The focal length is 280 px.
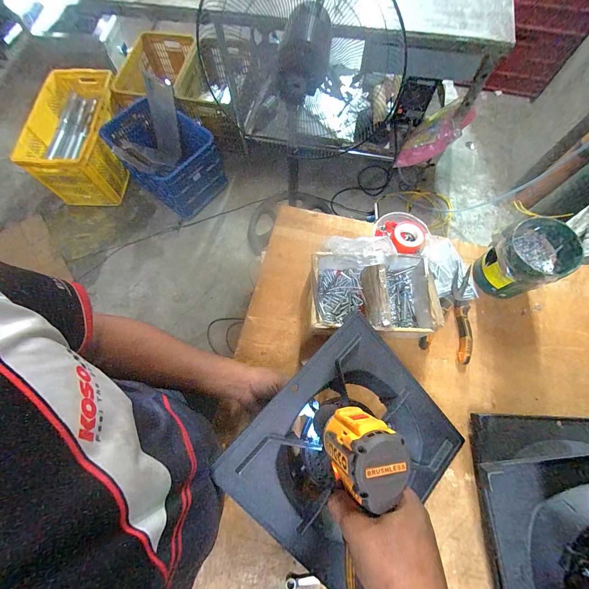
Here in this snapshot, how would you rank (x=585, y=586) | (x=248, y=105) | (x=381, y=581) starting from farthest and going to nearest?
(x=248, y=105), (x=585, y=586), (x=381, y=581)

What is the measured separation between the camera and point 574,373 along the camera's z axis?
20.79 inches

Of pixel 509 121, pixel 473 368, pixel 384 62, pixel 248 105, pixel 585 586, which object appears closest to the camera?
pixel 585 586

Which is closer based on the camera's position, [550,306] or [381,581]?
[381,581]

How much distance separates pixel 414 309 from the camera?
1.855 ft

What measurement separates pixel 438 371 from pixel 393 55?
49.46 inches

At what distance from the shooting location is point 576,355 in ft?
1.769

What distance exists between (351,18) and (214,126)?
91.0 cm

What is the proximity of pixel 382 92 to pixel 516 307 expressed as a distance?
1239 millimetres

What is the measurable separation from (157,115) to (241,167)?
0.479 meters

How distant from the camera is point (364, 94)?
1.422 meters

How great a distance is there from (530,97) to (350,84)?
1214 mm

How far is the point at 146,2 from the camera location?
103.6 centimetres

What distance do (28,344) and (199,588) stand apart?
481mm

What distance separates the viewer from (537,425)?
484 mm

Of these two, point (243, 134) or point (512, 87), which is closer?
point (243, 134)

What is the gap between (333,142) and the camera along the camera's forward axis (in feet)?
4.954

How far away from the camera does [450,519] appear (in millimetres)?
459

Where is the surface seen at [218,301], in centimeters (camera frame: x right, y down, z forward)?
(-39.7, 3.9, 146.5)

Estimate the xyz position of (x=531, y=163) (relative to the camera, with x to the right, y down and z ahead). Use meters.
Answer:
(1.229, -0.680, 1.458)

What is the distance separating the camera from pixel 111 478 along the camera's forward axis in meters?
0.206

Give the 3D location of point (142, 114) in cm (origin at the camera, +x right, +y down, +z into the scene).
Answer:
(-79.2, -94.0, 146.9)

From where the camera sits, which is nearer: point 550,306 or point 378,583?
point 378,583
